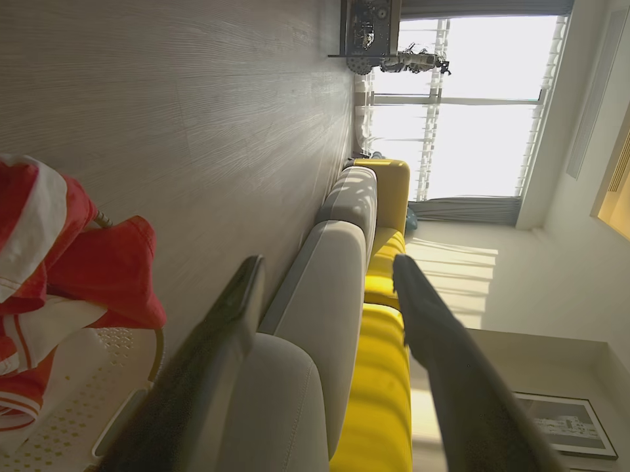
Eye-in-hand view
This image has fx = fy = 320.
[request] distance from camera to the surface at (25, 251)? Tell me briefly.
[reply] 0.9 ft or so.
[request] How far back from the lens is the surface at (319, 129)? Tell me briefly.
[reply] It's about 6.4 ft away.
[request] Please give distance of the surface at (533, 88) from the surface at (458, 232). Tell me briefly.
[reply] Around 5.8 ft.
